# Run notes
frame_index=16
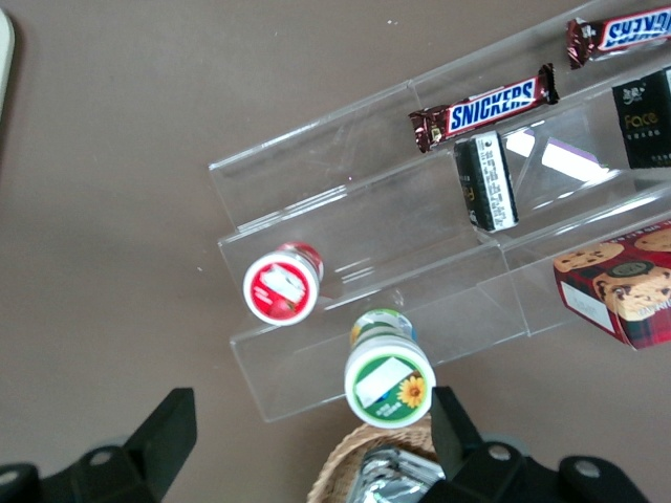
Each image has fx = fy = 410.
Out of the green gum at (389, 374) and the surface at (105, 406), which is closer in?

the green gum at (389, 374)

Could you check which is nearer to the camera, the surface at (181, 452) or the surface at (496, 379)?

the surface at (181, 452)

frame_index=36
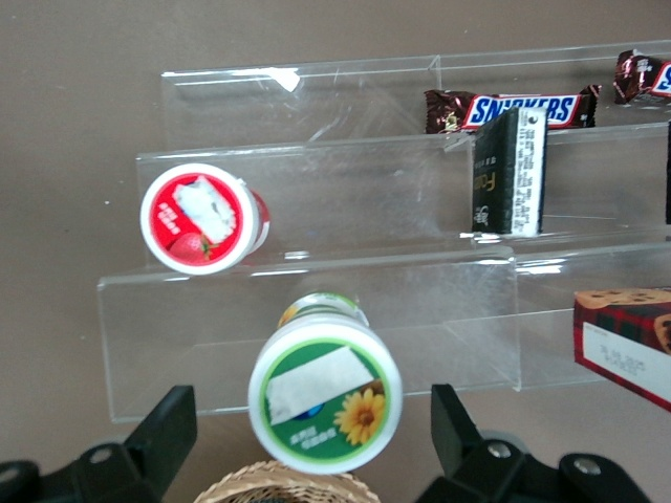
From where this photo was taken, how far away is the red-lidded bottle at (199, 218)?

~194 millimetres

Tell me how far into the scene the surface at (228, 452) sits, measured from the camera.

~372 millimetres

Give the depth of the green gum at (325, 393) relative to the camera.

~139 millimetres

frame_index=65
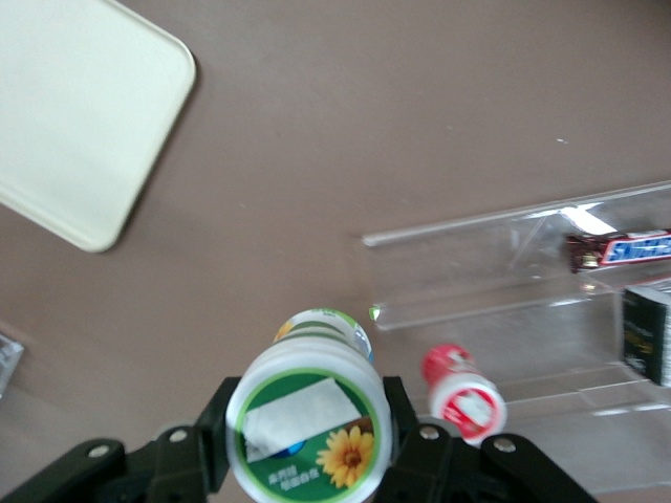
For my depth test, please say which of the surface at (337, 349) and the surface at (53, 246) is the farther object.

the surface at (53, 246)

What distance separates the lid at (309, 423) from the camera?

~123 millimetres

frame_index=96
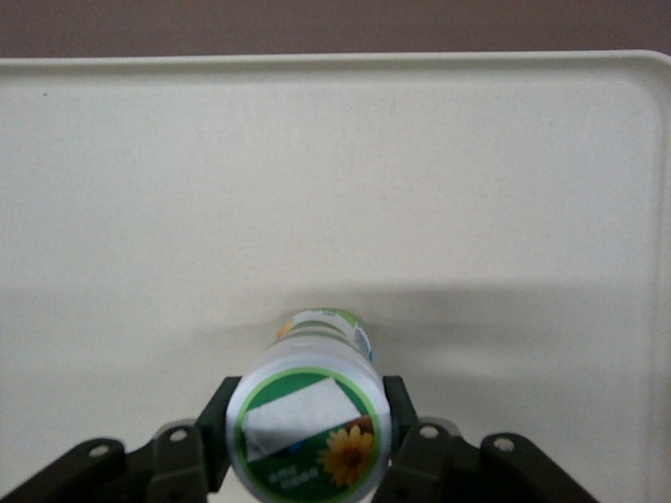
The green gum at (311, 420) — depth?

~125 millimetres

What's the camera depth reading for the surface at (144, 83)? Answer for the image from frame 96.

~209 millimetres

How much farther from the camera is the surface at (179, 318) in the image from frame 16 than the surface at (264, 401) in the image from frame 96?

365 millimetres

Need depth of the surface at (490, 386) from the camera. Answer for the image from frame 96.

~215 millimetres

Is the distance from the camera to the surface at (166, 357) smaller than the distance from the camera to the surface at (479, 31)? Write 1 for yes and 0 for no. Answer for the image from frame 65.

0

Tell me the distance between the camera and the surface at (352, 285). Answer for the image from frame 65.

~479 millimetres

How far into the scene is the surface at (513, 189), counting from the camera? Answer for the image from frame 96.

~208 millimetres

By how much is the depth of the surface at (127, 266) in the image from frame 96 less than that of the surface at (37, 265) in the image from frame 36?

142 millimetres

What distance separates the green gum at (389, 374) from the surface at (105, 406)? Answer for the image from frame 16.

~447 millimetres

